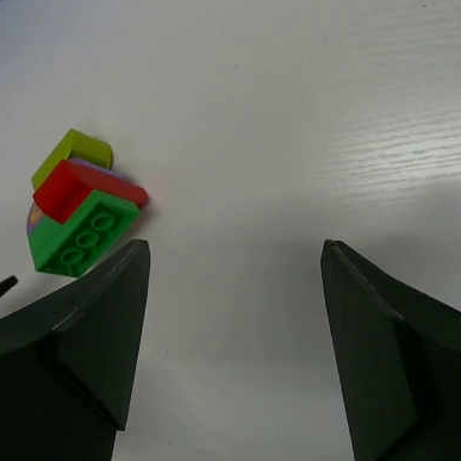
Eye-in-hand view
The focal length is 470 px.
1. Is a left pan the correct fix for the green brick located at [104, 217] being off-centre?
yes
2. If pixel rows were numbered from the bottom of the photo upward, which of the green brick located at [104, 217] or the yellow-green brick located at [76, 145] would sit on a higher-numbered row?
the yellow-green brick
3. Gripper shoves the green brick located at [104, 217] sideways, camera view: which way does it go, right or left?
left
